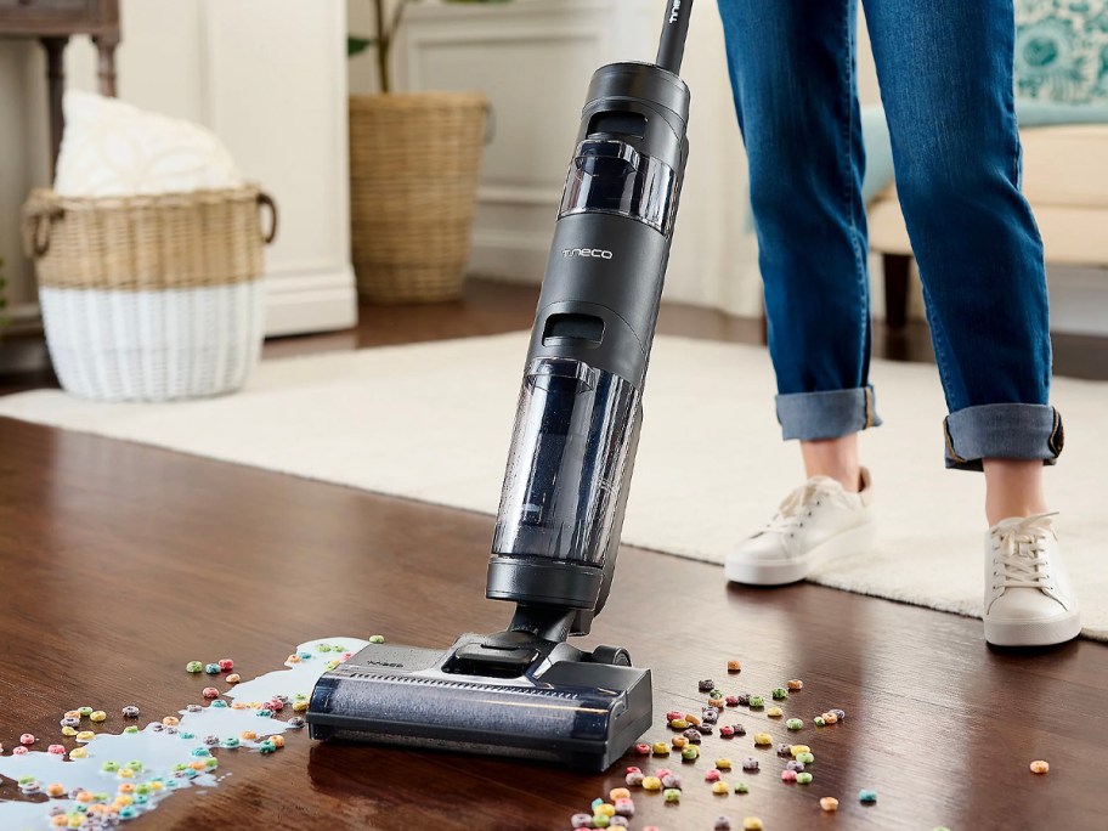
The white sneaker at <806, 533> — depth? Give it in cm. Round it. 281 cm
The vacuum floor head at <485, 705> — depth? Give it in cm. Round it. 218 cm
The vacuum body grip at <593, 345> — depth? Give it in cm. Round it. 223 cm
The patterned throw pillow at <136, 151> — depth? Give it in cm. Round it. 409 cm
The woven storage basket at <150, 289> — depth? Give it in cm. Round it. 411 cm
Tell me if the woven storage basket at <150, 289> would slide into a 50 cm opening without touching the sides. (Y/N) Y
